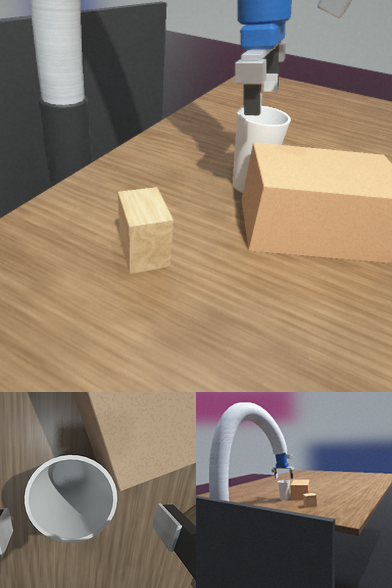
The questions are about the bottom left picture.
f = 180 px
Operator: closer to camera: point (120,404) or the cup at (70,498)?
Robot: point (120,404)
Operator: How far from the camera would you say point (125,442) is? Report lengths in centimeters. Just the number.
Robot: 15
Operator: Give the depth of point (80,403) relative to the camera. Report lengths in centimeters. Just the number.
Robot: 18
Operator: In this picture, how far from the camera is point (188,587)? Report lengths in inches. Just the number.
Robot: 13
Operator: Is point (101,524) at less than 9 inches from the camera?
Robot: Yes
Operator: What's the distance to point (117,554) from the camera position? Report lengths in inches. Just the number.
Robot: 11
